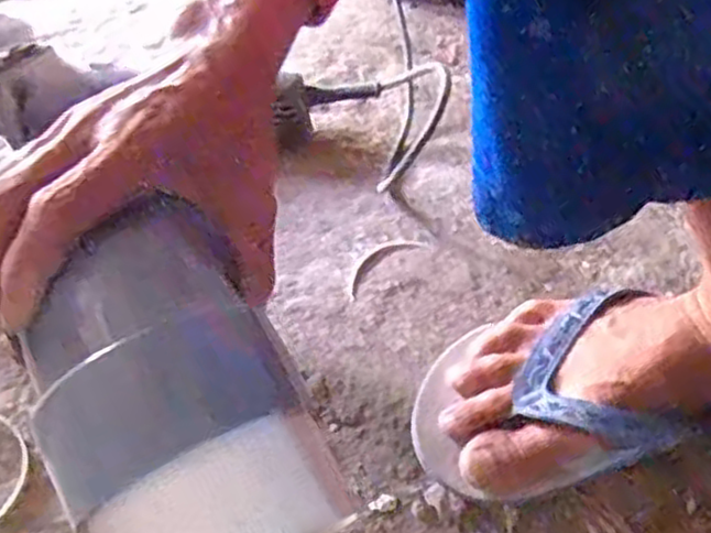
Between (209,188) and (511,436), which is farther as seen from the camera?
(511,436)

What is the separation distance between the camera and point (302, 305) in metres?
0.52

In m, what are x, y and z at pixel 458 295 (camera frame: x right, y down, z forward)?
(0.066, 0.019, 0.528)

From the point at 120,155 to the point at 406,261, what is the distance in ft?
0.91

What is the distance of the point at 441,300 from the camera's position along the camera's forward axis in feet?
1.72

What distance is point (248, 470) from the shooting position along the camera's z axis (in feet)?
0.84

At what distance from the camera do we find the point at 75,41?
745 millimetres

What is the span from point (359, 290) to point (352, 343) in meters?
0.04

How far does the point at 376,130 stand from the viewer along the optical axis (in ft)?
2.16

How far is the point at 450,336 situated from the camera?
50.5 centimetres

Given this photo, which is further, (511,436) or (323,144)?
(323,144)

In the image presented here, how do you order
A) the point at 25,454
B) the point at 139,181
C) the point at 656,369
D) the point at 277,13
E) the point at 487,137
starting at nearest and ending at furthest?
the point at 487,137, the point at 139,181, the point at 277,13, the point at 656,369, the point at 25,454

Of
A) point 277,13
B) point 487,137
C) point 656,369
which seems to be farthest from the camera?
point 656,369

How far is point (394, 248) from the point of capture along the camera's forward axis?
1.814 ft

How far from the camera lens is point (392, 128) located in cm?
65.7

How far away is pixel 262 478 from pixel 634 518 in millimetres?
277

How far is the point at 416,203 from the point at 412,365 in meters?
0.15

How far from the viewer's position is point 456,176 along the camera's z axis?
0.61 metres

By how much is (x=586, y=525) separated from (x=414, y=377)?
4.94 inches

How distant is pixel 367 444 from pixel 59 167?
0.26 m

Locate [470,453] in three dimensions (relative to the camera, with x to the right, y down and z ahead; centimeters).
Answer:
(6.1, 9.9, 43.0)

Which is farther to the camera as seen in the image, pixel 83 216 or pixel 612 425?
pixel 612 425

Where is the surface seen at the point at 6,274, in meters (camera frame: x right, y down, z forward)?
(-0.123, 0.003, 0.283)
